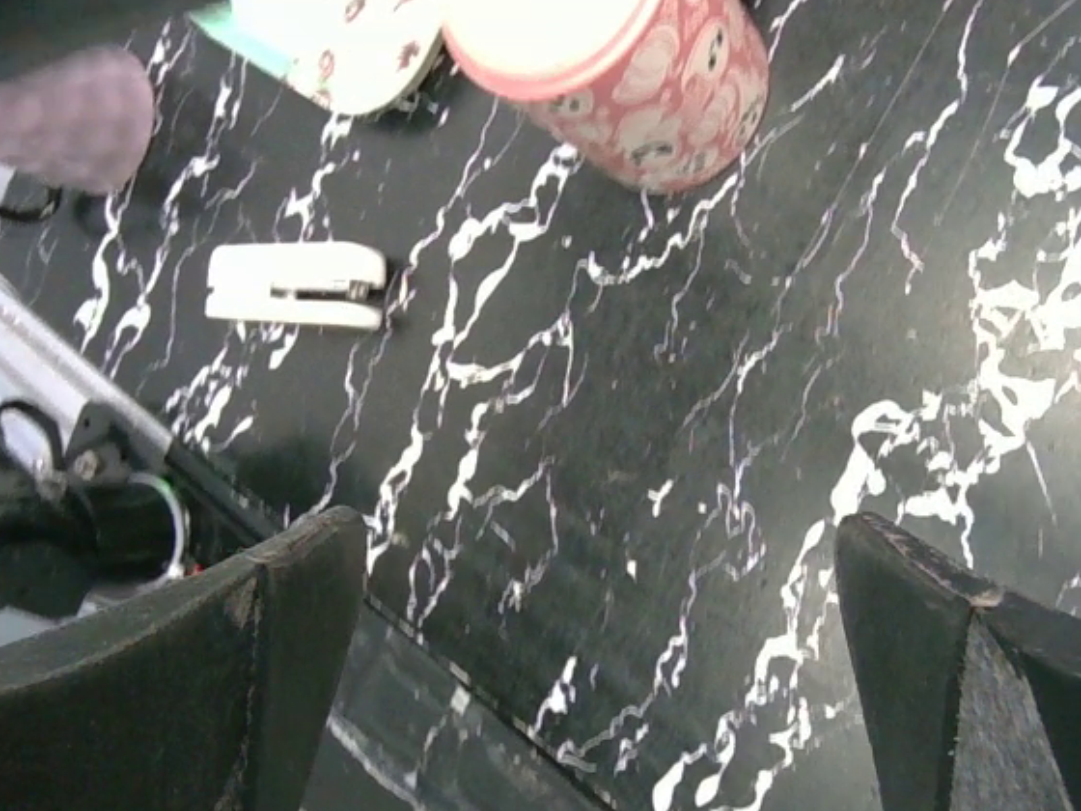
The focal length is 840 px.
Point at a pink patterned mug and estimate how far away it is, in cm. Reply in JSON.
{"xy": [612, 43], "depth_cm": 25.4}
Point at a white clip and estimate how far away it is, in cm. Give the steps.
Location: (278, 284)
Edge pixels: (294, 322), (299, 243)
Apparent size = √((299 − 294)² + (322 − 243)²) = 79 px
True size ≈ 4.0 cm
Depth = focal length × true size / apparent size = 840 × 4.0 / 79 = 42.5 cm
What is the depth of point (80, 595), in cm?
40.6
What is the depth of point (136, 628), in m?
0.09
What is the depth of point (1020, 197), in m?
0.31
